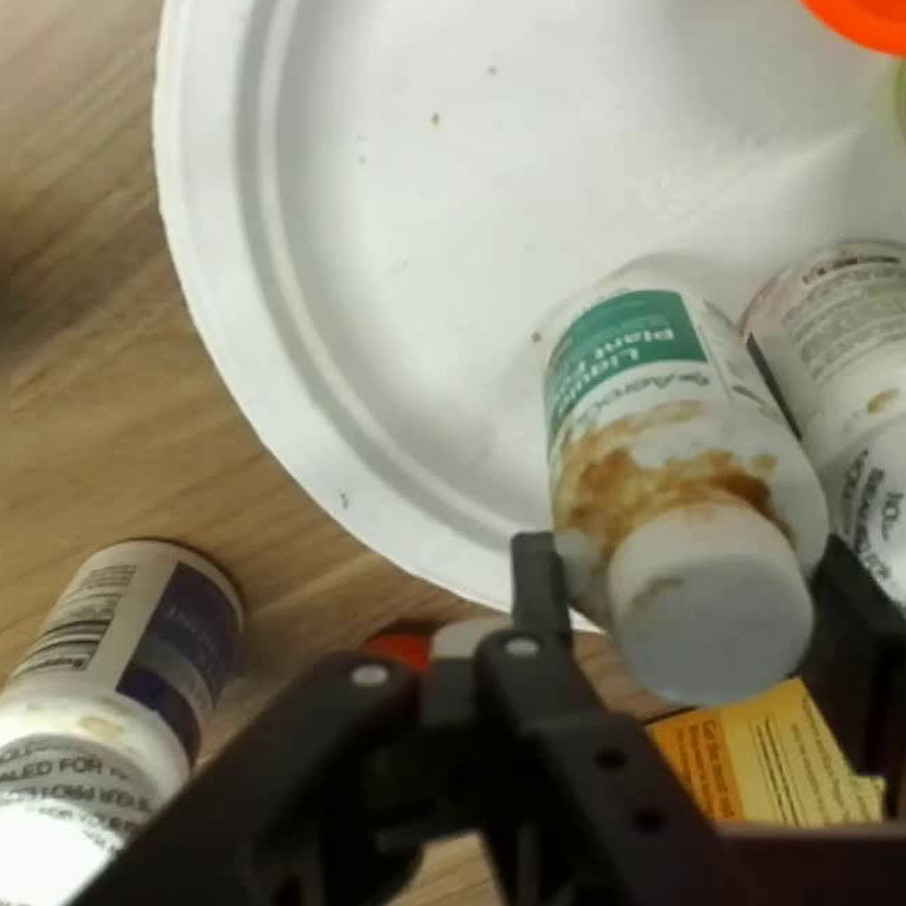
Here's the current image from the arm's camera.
If the photo were cut along a vertical line running between the green-labelled bottle at <665, 412> and the white lidded bottle at <901, 385>, which piece would hold the white lidded bottle at <901, 385>, the left or right one? Format: JSON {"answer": "right"}
Suppose a hand passes sideways just in front of the lens, blocking the white lidded bottle at <901, 385> earlier than the green-labelled bottle at <665, 412>. From which side, left or right, did it enter? Format: JSON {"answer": "right"}
